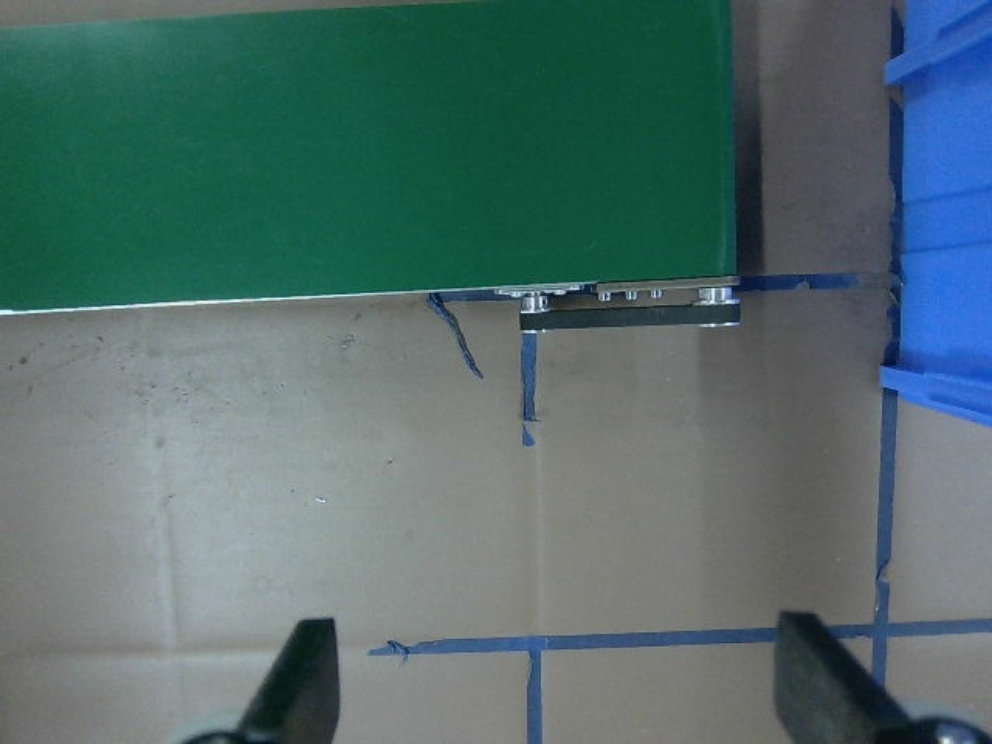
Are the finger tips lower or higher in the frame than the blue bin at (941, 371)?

The finger tips are lower in the frame.

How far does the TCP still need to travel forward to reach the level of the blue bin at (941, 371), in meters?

0.255 m along the approach axis.

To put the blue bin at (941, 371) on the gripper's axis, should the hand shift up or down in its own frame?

Move the gripper up.

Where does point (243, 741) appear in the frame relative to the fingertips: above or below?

Point (243, 741) appears below the fingertips in the frame.

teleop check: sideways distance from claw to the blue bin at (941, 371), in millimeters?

Just about 242 mm to the right.

